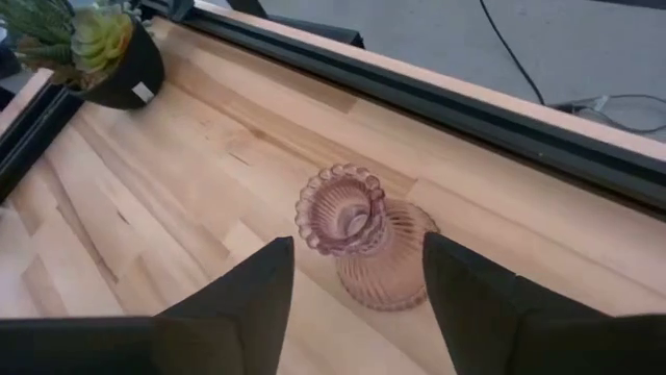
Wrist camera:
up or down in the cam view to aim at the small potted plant up
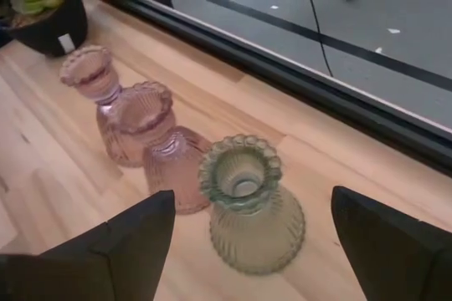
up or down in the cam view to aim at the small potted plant up
